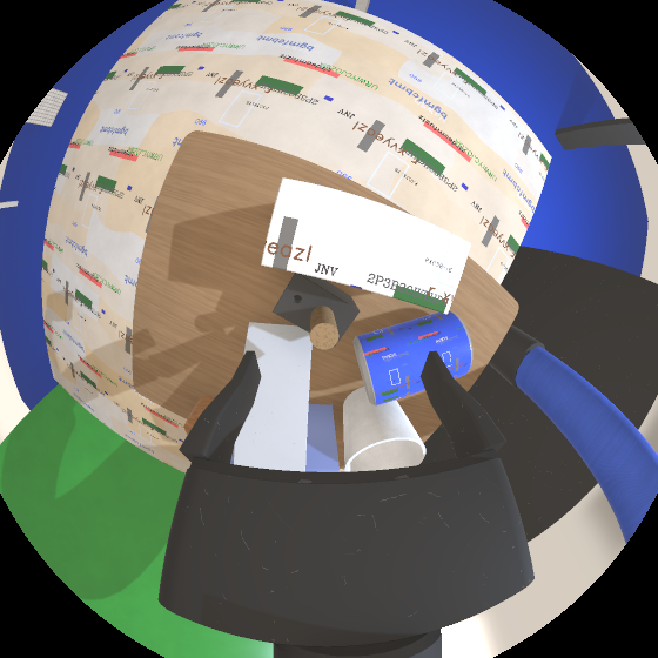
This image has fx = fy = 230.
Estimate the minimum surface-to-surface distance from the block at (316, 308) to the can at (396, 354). 2.0 centimeters
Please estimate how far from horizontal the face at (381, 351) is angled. 55 deg
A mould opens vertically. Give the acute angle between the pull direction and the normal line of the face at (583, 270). 90 deg
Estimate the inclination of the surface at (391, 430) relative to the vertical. 5 deg
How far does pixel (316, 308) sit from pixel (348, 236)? 6.8 centimeters
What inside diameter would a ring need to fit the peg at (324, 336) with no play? 1.9 centimeters
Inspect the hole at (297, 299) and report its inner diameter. 0.7 centimeters
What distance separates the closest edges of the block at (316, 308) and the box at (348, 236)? 0.5 centimeters
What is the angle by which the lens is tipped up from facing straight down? 22 deg
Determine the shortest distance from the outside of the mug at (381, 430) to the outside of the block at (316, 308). 8.9 centimeters
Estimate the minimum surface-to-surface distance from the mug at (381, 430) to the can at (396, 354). 0.8 centimeters
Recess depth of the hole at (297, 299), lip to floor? 0.9 centimeters
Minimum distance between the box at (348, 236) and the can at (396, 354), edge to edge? 2.5 centimeters
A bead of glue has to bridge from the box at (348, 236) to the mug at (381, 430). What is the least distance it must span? 11.8 centimeters
